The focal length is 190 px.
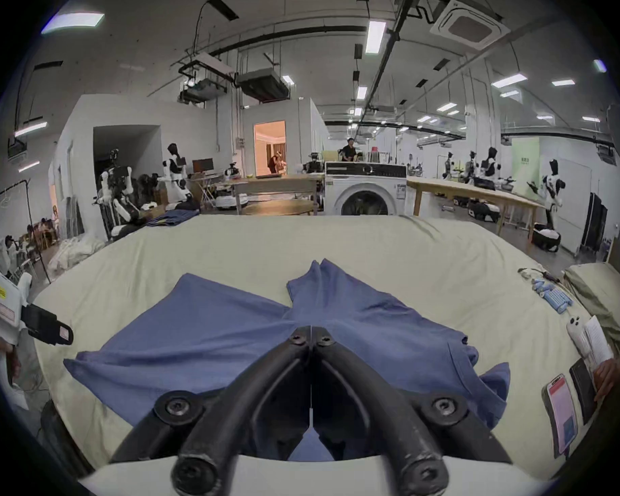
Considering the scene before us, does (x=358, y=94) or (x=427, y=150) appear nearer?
(x=358, y=94)

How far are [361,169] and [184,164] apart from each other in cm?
351.6

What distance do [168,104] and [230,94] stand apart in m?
2.056

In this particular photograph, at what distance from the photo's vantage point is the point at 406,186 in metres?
1.238

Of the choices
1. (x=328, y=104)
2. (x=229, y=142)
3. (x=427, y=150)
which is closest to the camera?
(x=229, y=142)

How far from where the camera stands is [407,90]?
225.28 inches

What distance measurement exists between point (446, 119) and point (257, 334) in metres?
9.375

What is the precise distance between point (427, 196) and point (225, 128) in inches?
261.40

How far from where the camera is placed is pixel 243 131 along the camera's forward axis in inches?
216.38

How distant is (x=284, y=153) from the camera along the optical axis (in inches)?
228.78

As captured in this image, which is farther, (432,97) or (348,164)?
(432,97)

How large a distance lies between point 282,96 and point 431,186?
19.347 ft

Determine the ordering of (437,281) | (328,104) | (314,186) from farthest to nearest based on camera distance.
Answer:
(328,104) > (314,186) > (437,281)

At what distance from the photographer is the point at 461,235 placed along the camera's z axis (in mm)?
643

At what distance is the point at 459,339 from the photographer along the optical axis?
0.212m

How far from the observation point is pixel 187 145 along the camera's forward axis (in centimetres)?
414.6

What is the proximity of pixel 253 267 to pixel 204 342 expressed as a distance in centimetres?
25.3

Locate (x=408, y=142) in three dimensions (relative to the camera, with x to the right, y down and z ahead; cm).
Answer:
(401.1, -424.4, 635.6)

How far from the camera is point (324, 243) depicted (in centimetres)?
62.6

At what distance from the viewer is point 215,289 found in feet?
1.241

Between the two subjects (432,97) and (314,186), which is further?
(432,97)

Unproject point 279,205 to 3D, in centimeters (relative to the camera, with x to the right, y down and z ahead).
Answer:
(-30.6, -42.5, 189.5)

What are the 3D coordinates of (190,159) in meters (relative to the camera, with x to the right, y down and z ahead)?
(-3.373, -2.470, 4.364)
